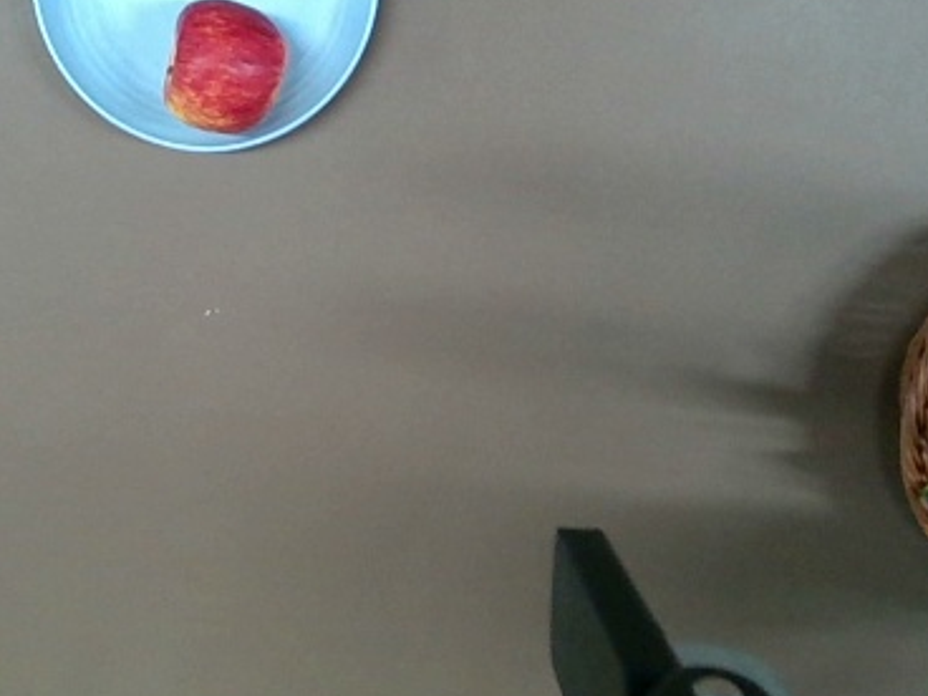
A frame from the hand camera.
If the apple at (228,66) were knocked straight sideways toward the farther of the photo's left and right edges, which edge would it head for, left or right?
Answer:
right
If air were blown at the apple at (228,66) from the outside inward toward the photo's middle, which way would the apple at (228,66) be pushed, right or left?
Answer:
right
